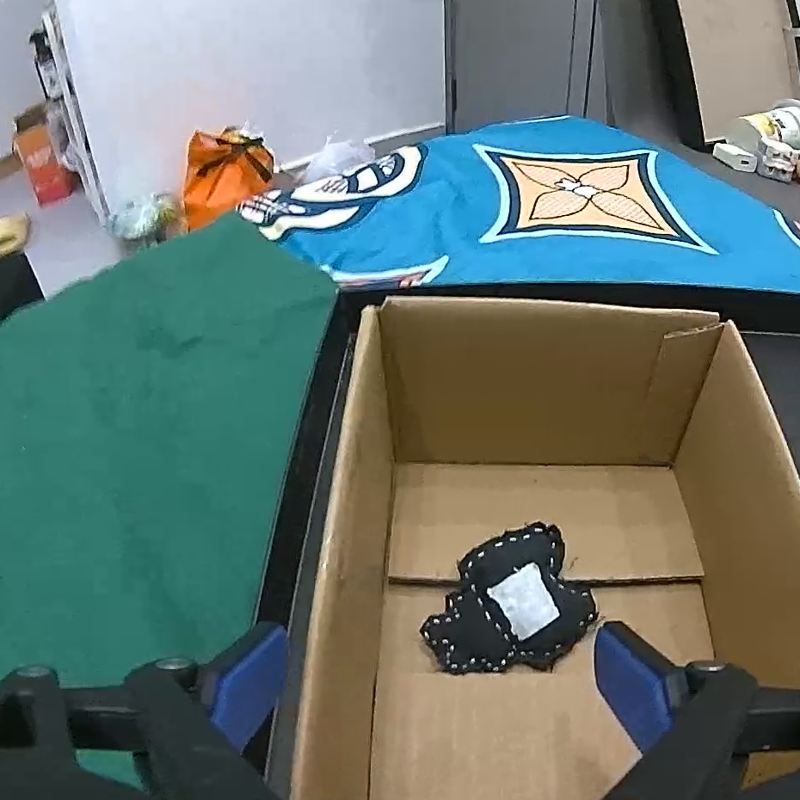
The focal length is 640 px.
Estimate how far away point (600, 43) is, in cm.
60.5
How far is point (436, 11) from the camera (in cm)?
129.3
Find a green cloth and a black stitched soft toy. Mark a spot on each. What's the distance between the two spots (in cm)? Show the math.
Green cloth: pixel (21, 464), depth ≈ 33.5 cm
Black stitched soft toy: pixel (507, 611), depth ≈ 24.0 cm
Offset in the image plane ≈ 29.1 cm
Depth offset = 33.5 − 24.0 = 9.5 cm
Straight-line distance = √(offset in the image plane² + depth offset²) = √(29.1² + 9.5²) = 30.6 cm
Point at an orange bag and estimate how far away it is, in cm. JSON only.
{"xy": [224, 171], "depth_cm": 113.0}
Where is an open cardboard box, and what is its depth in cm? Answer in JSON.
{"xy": [760, 456], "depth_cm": 21.2}
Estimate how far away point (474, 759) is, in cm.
21.7
